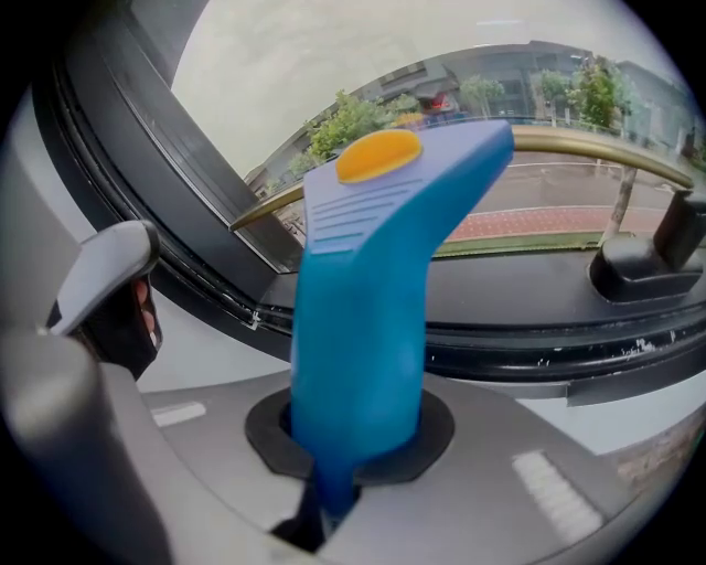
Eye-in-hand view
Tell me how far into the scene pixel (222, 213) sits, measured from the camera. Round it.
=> 18 centimeters.
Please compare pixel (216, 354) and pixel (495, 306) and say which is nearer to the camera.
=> Pixel (495, 306).
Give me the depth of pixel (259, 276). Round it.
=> 21 centimeters.
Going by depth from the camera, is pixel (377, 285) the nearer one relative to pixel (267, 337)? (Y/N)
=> Y.
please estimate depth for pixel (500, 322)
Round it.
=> 8 centimeters.
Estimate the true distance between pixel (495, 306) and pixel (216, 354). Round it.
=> 35 centimeters.
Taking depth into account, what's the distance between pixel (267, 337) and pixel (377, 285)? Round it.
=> 27 centimeters.
